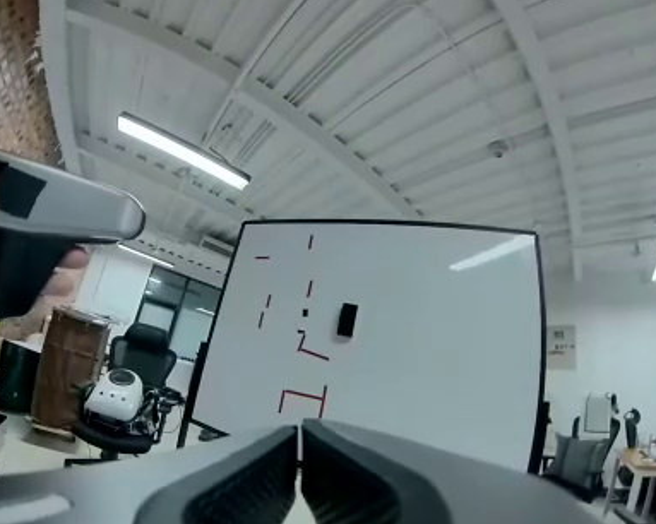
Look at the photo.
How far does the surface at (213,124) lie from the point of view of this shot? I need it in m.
1.824 m.
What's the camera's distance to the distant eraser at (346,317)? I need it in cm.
86.2 cm.
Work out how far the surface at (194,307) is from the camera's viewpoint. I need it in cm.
400.9 cm.
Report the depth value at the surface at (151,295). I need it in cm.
368.4 cm.
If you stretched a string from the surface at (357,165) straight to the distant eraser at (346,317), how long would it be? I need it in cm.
177.5 cm.
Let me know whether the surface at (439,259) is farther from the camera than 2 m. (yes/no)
No.
